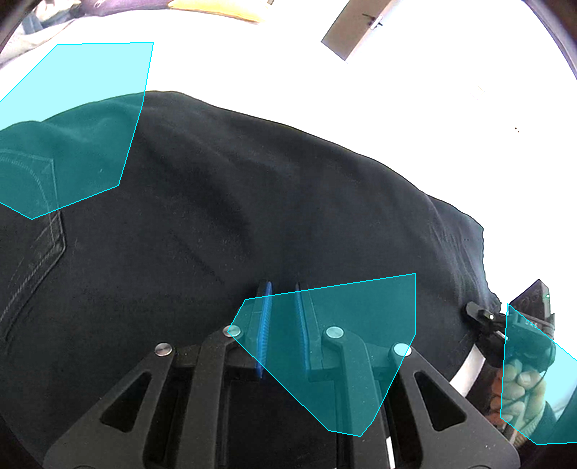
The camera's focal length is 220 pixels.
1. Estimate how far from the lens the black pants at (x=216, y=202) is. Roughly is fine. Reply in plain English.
About 6 inches.
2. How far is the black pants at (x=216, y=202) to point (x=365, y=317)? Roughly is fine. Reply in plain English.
Around 5 inches.
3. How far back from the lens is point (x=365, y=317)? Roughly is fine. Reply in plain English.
Maybe 6 inches.
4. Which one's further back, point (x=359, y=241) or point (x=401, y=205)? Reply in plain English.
point (x=401, y=205)
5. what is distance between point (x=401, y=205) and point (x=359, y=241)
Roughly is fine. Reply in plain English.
Approximately 3 inches.
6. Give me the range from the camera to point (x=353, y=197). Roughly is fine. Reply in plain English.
7 inches.
